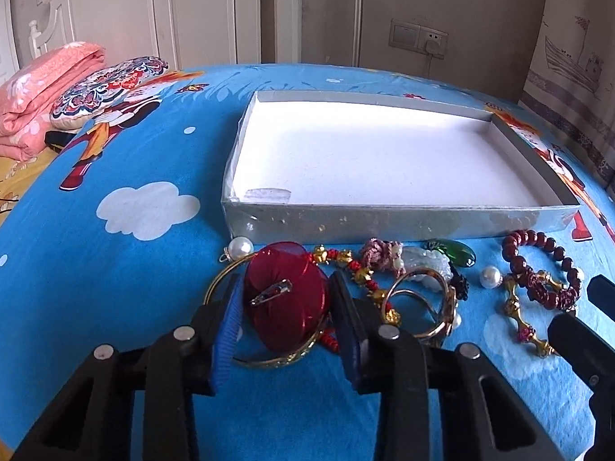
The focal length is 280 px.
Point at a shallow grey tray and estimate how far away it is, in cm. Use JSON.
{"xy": [378, 219], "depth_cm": 14.3}
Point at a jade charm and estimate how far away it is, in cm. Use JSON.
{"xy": [427, 261], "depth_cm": 13.3}
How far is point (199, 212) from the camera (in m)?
0.180
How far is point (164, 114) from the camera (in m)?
0.304
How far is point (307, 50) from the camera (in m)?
0.756
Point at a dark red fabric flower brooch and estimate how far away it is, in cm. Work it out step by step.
Pixel: (288, 300)
Endpoints: (249, 320), (321, 269)
Apparent span = sqrt((321 - 249)^2 + (320 - 269)^2) = 88 px
Actual span: about 3.7 cm
Depth = focal length * actual span / apparent span = 280 * 3.7 / 88 = 11.8 cm
